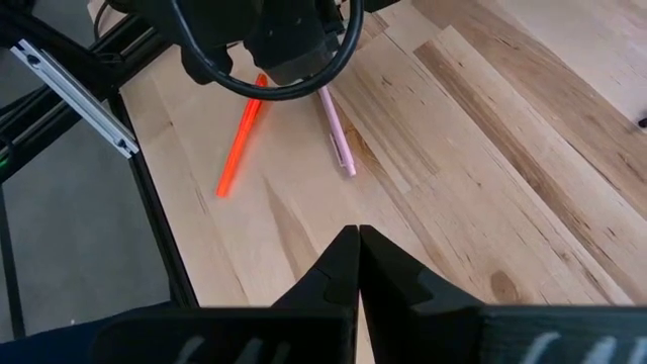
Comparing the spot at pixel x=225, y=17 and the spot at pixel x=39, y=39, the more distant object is the spot at pixel x=39, y=39.
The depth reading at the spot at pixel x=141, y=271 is 1.410 m.
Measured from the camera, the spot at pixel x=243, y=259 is 0.326 m away.
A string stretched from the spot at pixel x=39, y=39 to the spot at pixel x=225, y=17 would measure 0.334 m.
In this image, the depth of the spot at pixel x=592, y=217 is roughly 0.247 m.
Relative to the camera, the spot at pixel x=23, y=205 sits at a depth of 1.744 m.
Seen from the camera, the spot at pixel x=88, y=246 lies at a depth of 1.536 m.
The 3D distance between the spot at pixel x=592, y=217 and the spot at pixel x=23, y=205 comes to 2.376 m.
